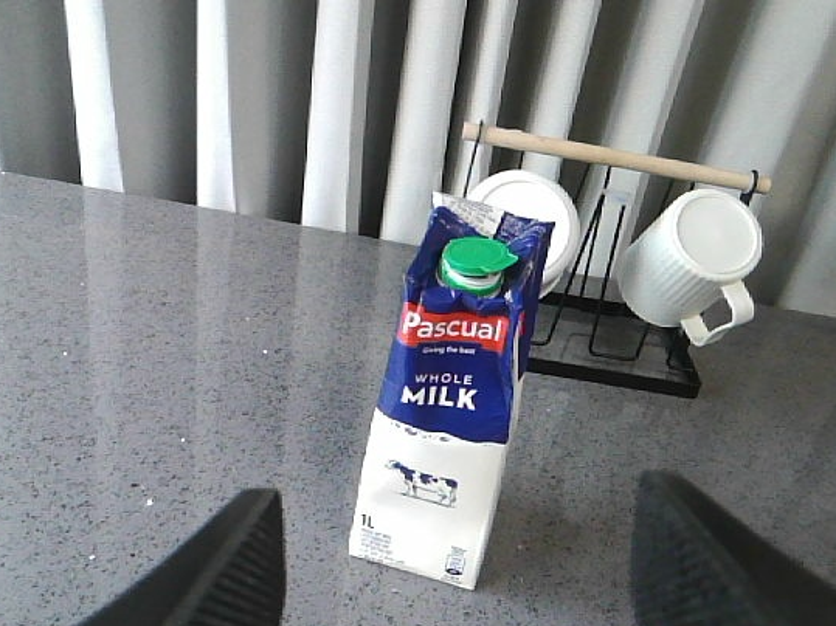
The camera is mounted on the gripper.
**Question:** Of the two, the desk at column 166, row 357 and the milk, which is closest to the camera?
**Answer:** milk

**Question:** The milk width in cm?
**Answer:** 6

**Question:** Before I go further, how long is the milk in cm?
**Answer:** 21

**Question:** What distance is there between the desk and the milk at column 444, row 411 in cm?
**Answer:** 29

